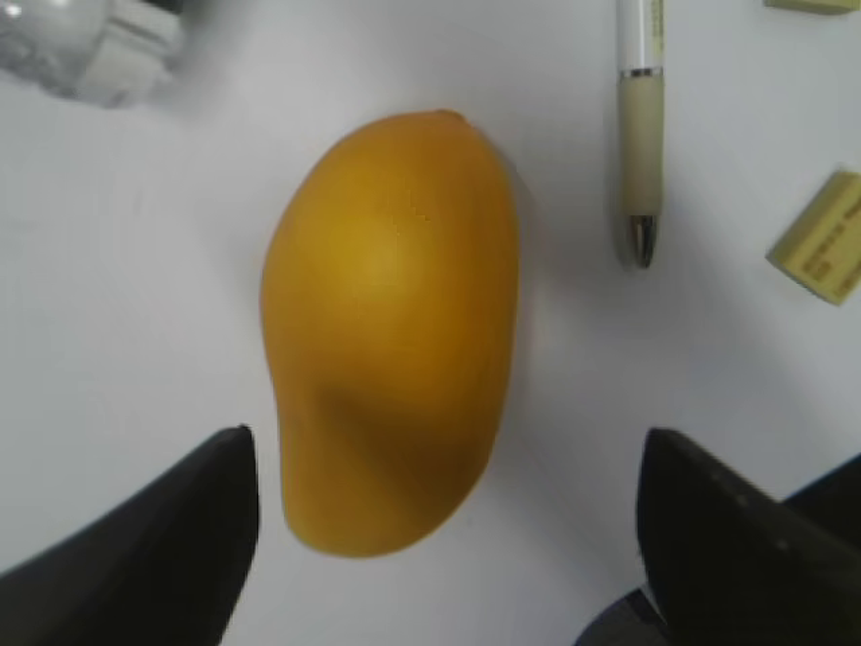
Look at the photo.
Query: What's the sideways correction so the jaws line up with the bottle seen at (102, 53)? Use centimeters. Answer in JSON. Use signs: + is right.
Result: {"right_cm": -7.8}
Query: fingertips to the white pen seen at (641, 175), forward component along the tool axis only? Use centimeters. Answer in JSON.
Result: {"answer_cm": 9.1}
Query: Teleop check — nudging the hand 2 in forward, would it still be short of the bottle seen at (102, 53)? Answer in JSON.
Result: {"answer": true}
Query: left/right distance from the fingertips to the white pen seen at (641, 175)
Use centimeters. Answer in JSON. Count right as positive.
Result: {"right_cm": 5.7}
